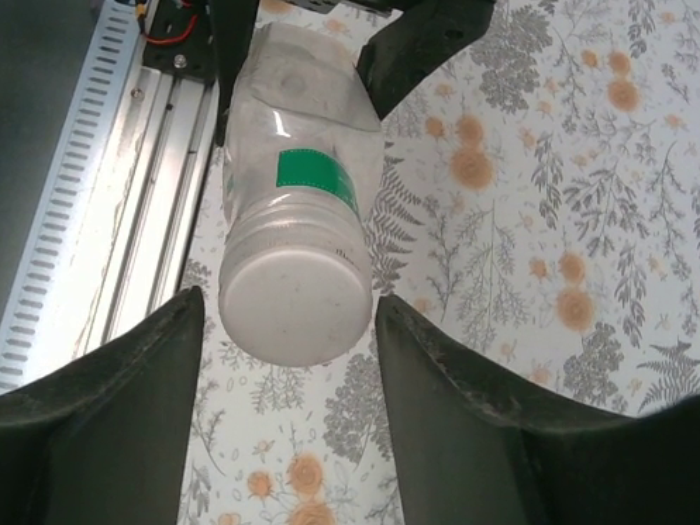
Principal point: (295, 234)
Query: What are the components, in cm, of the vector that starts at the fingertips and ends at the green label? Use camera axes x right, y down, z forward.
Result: (0.3, -3.9, 1.8)
